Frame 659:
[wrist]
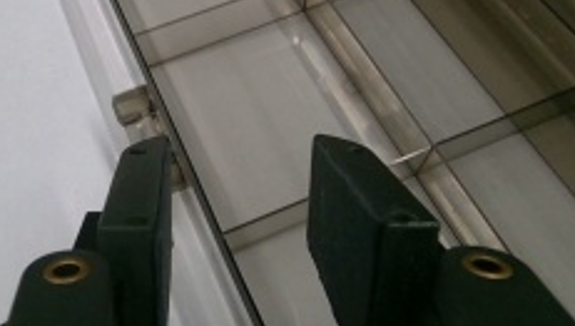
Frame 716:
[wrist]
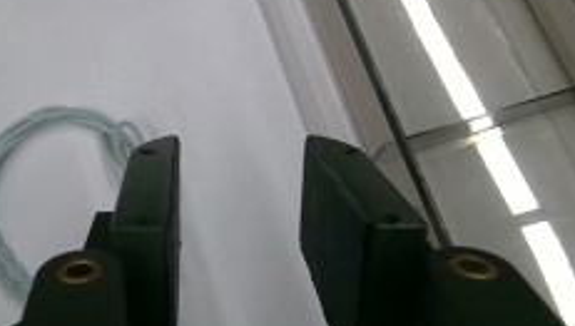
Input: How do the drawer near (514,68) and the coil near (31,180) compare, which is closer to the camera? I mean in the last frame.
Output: The coil.
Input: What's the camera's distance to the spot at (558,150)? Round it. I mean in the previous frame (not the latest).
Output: 18 cm.
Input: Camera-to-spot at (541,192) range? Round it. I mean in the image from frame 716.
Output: 17 cm.
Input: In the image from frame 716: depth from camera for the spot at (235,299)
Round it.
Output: 15 cm.
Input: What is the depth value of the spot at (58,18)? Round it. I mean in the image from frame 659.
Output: 19 cm.
